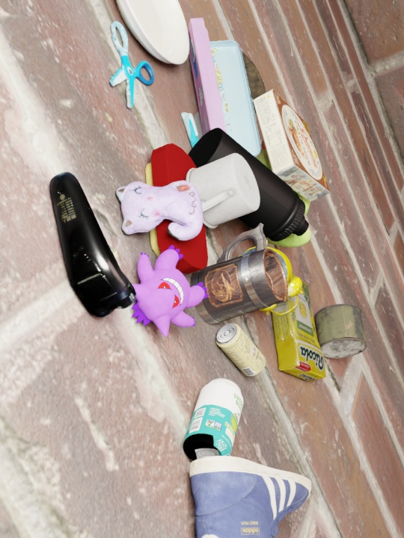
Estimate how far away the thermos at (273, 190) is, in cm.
101.4
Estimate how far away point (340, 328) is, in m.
1.254
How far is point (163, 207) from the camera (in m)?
0.791
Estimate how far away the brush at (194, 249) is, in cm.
88.5
